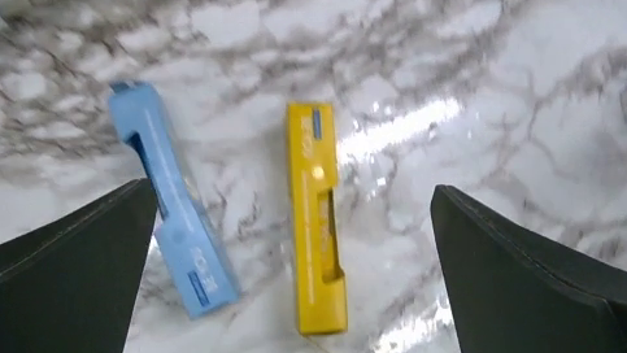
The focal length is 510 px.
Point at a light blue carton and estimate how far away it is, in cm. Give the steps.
Position in the image: (197, 264)
Endpoints: (122, 84), (216, 308)
Size in the image = √((216 − 122)² + (308 − 84)²) = 243 px
Actual size ≈ 16.3 cm
Distance = focal length × actual size / size in the image = 510 × 16.3 / 243 = 34.2 cm
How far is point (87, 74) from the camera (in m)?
0.387
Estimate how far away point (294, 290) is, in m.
0.369
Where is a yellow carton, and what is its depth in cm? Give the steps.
Position in the image: (313, 165)
Endpoints: (310, 104), (323, 332)
Size in the image = √((323 − 310)² + (332 − 104)²) = 228 px
Actual size ≈ 15.5 cm
Distance = focal length × actual size / size in the image = 510 × 15.5 / 228 = 34.7 cm
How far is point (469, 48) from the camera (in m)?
0.450
